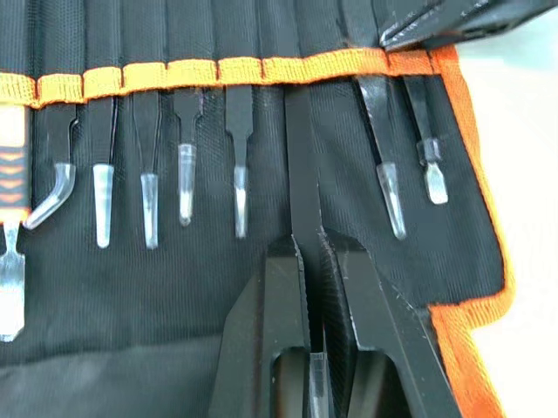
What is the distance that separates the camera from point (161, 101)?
0.388ft

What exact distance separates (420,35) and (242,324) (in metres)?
0.111

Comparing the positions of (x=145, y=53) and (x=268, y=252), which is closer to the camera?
(x=268, y=252)

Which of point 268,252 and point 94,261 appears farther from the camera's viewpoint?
point 94,261

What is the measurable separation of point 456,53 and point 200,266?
122 mm

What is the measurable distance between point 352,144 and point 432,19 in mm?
49

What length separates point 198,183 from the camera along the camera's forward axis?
0.372ft

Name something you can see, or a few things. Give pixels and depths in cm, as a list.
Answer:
- slim black tweezer [302,165]: 11.4 cm

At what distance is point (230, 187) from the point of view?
0.114 m

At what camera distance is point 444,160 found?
0.120 meters

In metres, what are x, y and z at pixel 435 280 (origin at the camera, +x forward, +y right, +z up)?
(0.111, 0.051, -0.024)

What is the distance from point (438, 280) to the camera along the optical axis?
11.1 centimetres

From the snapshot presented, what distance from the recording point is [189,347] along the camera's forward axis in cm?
10.3

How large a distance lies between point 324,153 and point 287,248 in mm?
47

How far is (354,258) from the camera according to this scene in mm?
74

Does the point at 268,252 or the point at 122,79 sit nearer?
the point at 268,252

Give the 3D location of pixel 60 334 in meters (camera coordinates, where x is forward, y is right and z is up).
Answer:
(0.103, -0.066, -0.038)

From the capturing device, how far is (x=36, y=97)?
116 millimetres
